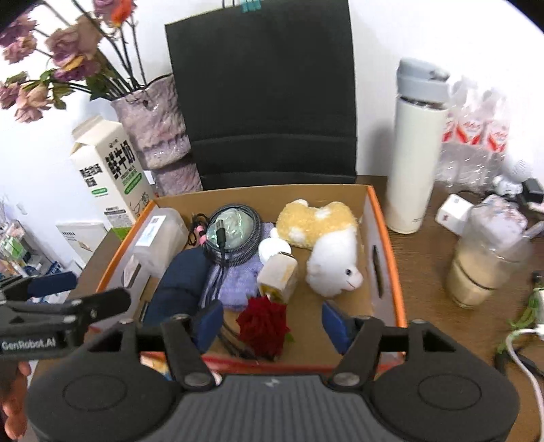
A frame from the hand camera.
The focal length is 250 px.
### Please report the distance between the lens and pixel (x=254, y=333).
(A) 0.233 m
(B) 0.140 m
A

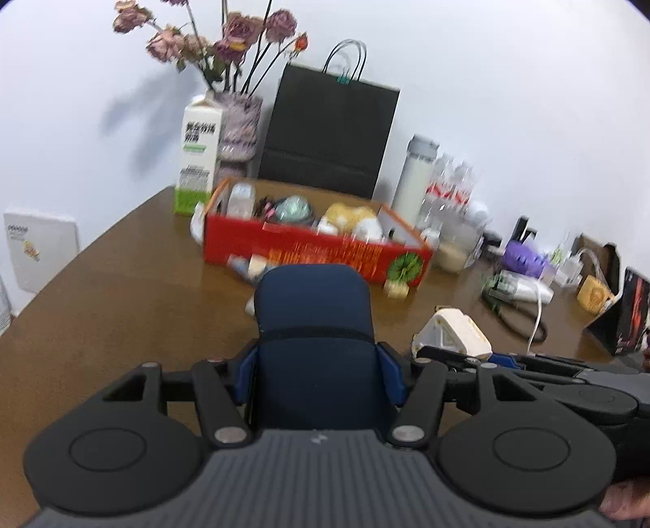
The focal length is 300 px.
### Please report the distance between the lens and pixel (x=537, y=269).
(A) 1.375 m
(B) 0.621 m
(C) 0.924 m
B

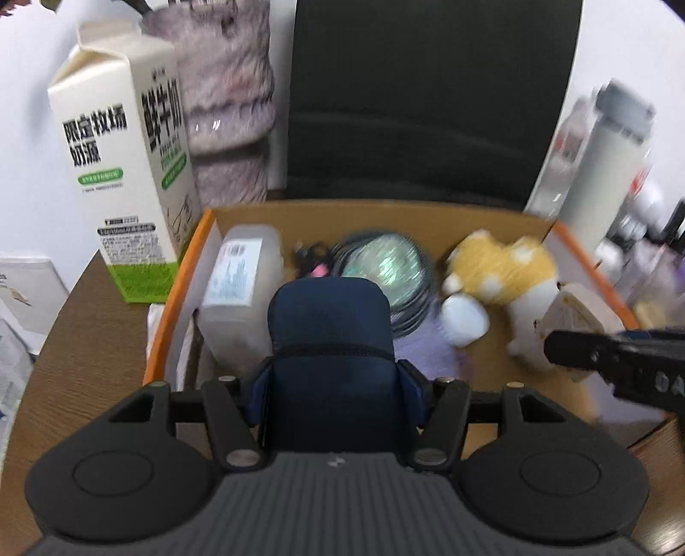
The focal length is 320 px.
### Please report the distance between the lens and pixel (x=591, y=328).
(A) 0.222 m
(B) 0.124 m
B

